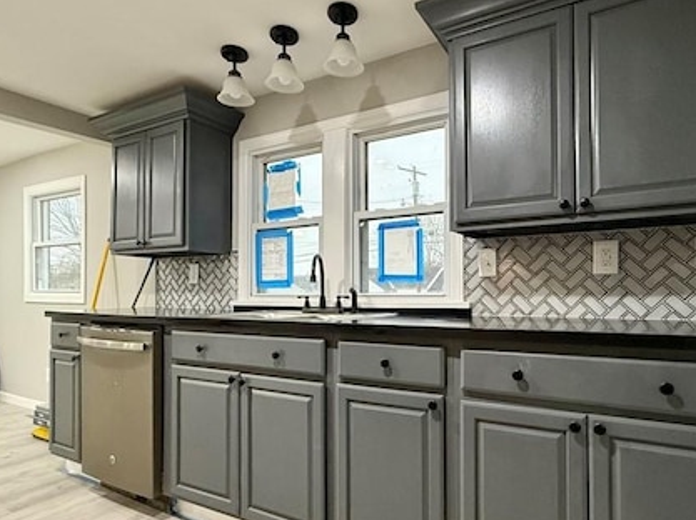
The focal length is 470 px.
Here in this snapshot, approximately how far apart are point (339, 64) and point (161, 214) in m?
1.66

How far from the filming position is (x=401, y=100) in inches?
98.4

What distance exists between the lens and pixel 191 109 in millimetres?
3063

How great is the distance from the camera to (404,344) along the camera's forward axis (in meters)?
1.61

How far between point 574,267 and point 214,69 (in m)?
2.23

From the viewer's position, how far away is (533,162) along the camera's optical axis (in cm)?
169

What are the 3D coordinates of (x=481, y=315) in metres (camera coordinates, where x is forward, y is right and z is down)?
(2.13, 0.63, 0.26)

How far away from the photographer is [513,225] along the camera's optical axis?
1746mm

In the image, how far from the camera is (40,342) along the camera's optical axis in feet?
15.7

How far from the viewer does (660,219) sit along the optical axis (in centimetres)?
152

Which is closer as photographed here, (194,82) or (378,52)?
(378,52)

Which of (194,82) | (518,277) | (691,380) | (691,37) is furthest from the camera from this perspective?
(194,82)

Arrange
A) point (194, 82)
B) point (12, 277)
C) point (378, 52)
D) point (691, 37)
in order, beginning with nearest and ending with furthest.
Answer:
point (691, 37) < point (378, 52) < point (194, 82) < point (12, 277)

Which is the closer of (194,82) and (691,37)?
(691,37)

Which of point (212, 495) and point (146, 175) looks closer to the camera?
point (212, 495)

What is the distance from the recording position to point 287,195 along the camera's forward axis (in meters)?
3.02

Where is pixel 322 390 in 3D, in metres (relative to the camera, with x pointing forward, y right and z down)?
(1.80, -0.09, 0.50)

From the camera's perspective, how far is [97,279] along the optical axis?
4.10m

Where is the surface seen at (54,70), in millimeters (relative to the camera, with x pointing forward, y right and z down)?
(3029, -1644, -1068)

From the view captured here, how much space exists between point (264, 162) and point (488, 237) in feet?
5.56

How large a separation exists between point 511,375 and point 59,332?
2.75m

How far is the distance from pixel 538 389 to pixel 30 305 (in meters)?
5.10

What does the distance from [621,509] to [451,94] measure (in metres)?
1.58
